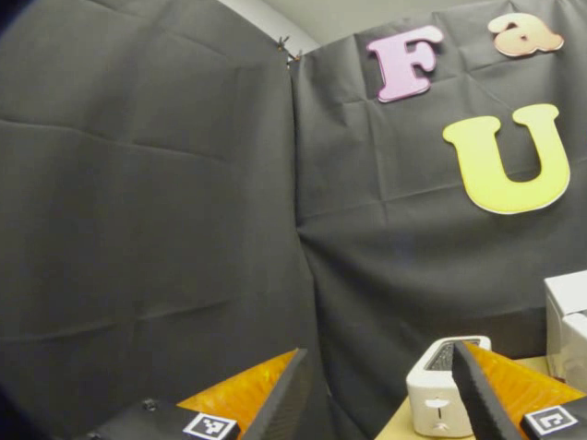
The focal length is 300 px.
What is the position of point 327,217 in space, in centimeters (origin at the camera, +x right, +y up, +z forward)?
(10.4, 1.0, 91.0)

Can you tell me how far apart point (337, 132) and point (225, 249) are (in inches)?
22.88

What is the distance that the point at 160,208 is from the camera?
0.615 meters

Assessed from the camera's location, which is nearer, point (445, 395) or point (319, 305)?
point (445, 395)

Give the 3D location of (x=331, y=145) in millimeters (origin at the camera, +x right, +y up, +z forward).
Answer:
(121, 285, 959)

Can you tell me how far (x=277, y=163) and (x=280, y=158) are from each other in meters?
0.030

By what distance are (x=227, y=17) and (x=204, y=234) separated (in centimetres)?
96.3

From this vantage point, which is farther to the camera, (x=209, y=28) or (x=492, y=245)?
(x=209, y=28)

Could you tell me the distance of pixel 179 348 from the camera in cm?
54.5

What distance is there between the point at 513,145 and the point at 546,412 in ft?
2.722

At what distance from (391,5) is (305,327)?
2.779m

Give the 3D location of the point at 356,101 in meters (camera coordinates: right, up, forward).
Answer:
(0.204, 0.478, 0.957)

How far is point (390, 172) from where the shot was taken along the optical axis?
0.828 metres

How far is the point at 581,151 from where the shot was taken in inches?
19.05

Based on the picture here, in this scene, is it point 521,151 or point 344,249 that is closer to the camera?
point 521,151

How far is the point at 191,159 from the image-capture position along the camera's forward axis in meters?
0.709

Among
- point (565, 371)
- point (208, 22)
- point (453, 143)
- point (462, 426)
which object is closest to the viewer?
point (565, 371)

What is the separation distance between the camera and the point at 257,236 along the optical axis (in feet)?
2.639

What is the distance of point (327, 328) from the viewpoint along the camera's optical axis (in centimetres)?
89.7

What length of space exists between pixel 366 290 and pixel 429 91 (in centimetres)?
74.8

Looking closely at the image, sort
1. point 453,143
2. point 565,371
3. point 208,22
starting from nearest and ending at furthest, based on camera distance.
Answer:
point 565,371 < point 453,143 < point 208,22

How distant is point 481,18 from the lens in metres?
0.699

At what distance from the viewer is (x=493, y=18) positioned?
667 millimetres
